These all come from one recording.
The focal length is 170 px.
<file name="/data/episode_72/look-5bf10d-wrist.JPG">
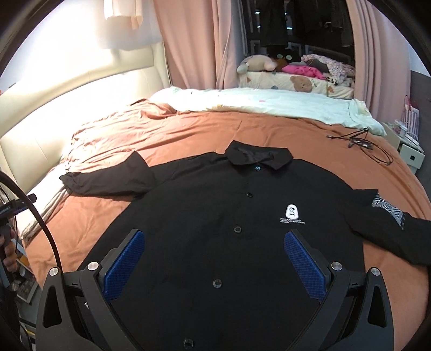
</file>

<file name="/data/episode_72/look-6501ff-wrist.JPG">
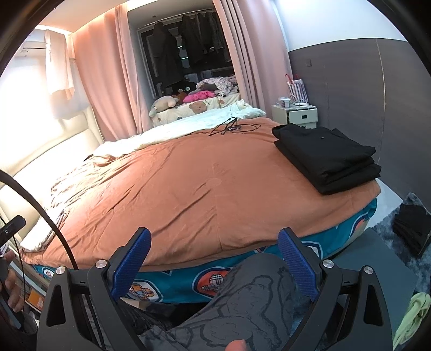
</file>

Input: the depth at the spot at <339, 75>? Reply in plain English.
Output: Around 40.0 inches.
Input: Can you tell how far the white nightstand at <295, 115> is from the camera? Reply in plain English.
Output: I'd estimate 62.3 inches.
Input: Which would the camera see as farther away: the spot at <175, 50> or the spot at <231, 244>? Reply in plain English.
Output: The spot at <175, 50> is further away.
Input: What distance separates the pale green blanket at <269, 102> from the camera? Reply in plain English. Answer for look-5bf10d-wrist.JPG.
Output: The depth is 42.7 inches.
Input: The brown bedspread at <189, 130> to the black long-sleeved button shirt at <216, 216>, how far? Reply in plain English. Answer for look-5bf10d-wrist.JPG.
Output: 23.9 inches or so.
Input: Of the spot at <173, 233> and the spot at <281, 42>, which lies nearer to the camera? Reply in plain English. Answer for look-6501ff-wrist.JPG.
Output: The spot at <173, 233>, by the look of it.
